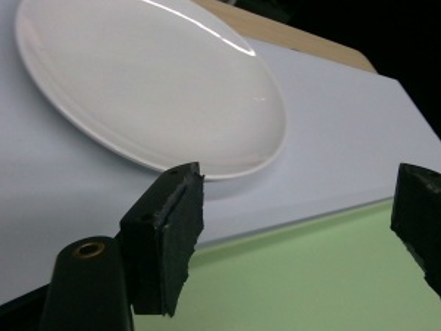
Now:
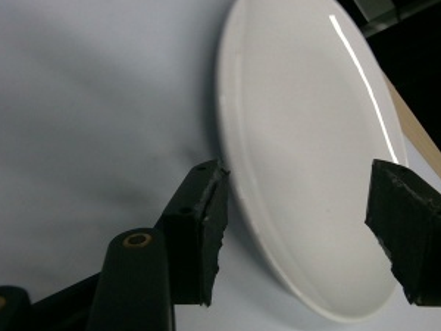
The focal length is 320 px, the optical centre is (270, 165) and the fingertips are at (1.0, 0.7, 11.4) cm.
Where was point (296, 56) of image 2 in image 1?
[112, 30]
